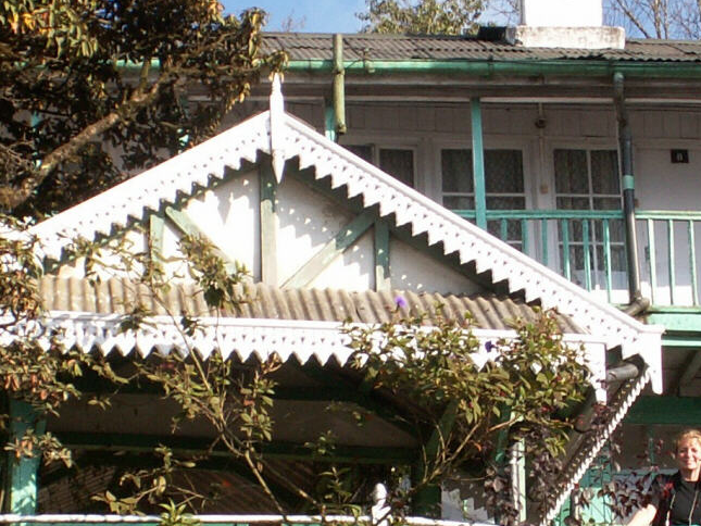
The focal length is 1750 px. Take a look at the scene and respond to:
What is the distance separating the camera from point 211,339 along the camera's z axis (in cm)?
1086

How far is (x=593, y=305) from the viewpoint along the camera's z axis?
11771 millimetres

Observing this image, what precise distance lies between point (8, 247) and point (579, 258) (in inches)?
240

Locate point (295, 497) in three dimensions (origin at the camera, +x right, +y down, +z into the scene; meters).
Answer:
(-0.42, 1.77, 13.13)

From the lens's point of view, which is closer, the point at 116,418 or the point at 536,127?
the point at 116,418

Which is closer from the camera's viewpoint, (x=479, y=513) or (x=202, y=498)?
(x=202, y=498)

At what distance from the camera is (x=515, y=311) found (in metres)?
11.8

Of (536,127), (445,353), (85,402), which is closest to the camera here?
(445,353)

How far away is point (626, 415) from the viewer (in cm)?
1480

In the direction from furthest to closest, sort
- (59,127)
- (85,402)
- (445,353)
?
(59,127) > (85,402) > (445,353)

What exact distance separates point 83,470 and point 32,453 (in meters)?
2.05

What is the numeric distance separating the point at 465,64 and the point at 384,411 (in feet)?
14.3

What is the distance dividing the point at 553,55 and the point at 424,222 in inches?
152

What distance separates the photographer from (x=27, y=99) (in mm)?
13982

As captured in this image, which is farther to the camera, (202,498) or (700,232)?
(700,232)

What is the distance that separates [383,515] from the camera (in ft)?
32.2

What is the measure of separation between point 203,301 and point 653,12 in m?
17.5

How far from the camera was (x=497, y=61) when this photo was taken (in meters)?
15.3

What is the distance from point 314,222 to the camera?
40.1 feet

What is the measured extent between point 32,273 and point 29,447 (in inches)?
42.8

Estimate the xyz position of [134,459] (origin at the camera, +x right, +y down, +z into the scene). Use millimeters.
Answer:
(-1542, 1397, 12408)

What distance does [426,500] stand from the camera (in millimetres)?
11582

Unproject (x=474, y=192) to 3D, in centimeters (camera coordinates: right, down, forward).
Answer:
(111, -62, 1574)
